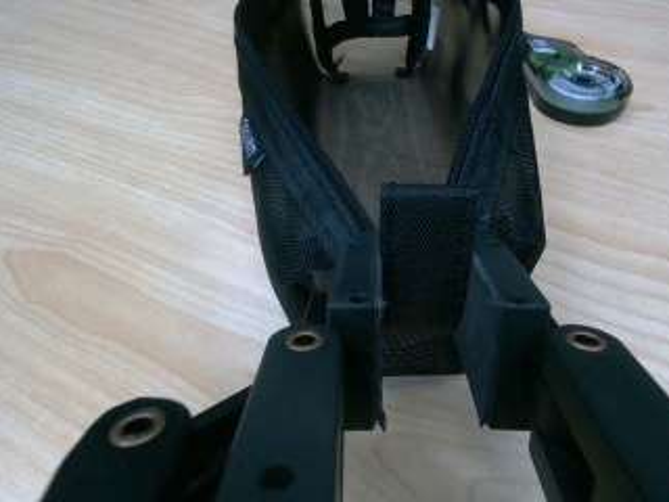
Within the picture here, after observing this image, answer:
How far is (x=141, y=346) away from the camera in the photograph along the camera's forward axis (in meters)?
0.168

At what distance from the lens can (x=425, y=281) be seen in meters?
0.091

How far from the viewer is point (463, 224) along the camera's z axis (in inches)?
3.39

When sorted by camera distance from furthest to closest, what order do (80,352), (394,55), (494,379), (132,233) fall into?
(394,55), (132,233), (80,352), (494,379)

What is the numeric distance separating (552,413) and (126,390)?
0.137 m

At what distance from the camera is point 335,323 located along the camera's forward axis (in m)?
0.074

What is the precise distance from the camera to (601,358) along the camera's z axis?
2.53 inches

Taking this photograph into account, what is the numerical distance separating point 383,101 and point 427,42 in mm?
39

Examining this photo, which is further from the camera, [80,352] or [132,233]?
[132,233]

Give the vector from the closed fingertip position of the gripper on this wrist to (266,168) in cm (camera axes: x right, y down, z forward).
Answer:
(-3.6, -2.8, 1.1)

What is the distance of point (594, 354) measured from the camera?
0.214 feet

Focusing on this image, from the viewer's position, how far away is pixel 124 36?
0.335m

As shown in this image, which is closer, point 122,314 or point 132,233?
point 122,314

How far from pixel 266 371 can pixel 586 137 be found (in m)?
0.222

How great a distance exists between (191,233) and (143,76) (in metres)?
0.151

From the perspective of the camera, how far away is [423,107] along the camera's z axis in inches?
9.47

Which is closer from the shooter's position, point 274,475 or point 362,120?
point 274,475

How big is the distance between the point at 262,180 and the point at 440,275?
57 mm

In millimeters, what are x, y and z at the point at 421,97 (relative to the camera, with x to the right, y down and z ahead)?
(48, -84, 246)

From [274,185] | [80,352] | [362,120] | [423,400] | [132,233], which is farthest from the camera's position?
[362,120]

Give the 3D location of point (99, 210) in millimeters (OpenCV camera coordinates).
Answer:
(-107, -19, 217)

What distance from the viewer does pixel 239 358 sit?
16.0 centimetres

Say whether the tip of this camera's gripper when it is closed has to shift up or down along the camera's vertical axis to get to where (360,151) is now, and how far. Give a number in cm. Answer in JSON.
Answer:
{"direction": "up", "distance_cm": 5.6}

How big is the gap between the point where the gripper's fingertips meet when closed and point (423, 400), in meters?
0.054

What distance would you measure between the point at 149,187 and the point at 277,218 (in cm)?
13.2

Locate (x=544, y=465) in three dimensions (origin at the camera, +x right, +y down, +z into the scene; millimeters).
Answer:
(33, 34, 69)

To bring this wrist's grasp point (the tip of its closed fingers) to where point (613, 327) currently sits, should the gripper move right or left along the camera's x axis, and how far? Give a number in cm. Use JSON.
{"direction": "right", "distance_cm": 8.1}
